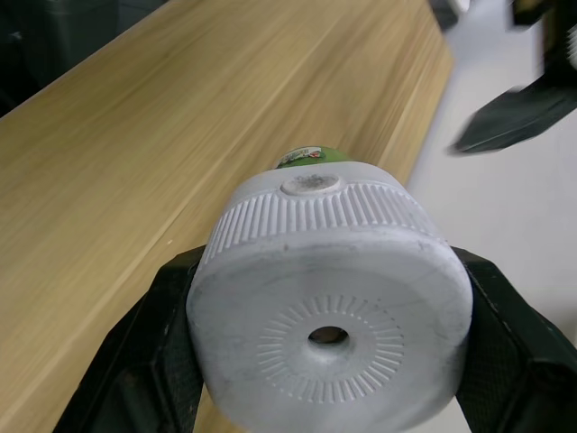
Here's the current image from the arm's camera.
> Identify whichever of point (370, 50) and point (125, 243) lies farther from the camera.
point (370, 50)
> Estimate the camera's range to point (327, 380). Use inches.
approximately 3.0 in
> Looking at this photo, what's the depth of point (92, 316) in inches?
approximately 7.4 in
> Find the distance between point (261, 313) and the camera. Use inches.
approximately 2.6 in
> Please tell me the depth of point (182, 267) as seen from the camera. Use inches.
approximately 3.1 in
